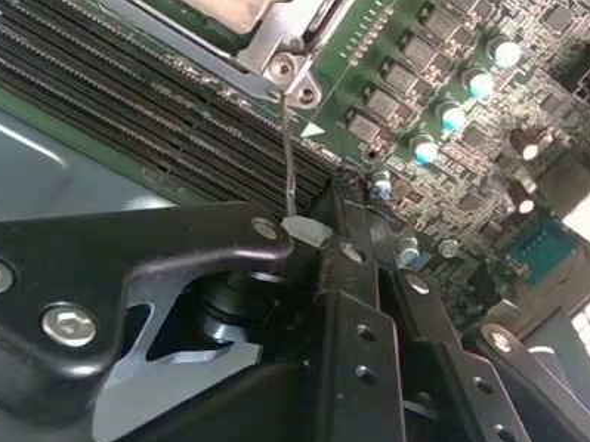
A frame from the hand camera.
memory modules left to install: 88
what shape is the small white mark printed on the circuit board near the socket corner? triangle
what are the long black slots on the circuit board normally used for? holding memory sticks
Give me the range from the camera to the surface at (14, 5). around 0.188 m
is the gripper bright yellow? no, it's black
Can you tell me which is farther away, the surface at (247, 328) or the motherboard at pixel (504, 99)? the motherboard at pixel (504, 99)
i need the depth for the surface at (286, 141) around 0.209 m
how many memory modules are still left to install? there are 88 memory modules left to install.
